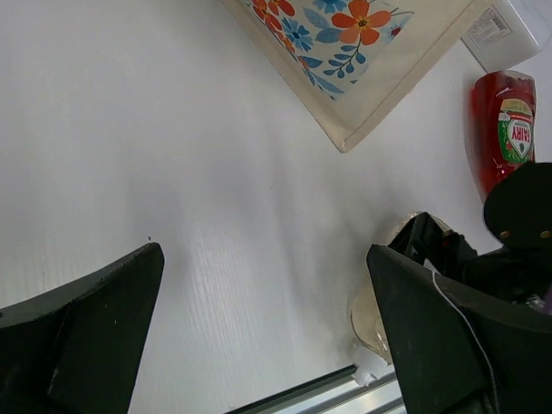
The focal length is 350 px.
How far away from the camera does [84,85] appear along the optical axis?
0.30 m

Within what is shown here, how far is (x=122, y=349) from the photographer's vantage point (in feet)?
0.36

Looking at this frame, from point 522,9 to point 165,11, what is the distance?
438 mm

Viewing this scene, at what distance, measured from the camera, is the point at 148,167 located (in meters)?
0.32

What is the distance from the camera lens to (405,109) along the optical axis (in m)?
0.45

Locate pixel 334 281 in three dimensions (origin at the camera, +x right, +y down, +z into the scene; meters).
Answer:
(0.062, 0.079, 0.377)

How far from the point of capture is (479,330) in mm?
71

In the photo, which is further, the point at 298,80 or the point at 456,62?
the point at 456,62

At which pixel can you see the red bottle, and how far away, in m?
[502, 125], 0.454 m

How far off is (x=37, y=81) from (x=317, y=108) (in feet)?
0.86

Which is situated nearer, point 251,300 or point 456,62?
point 251,300

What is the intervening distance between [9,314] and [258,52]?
1.173 ft

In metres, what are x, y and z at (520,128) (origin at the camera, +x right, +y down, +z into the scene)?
(0.319, -0.103, 0.459)

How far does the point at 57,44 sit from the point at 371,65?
267 millimetres

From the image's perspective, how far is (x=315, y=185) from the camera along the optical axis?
0.38 metres

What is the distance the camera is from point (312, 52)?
30.5 centimetres

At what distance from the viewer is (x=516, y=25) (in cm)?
45.3

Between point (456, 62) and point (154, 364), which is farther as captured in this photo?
point (456, 62)
